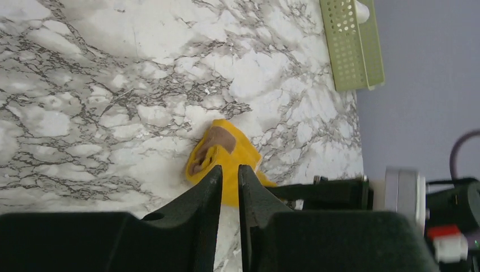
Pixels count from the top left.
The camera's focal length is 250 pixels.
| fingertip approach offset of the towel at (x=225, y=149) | 8.9 centimeters |
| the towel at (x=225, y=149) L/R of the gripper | Left |
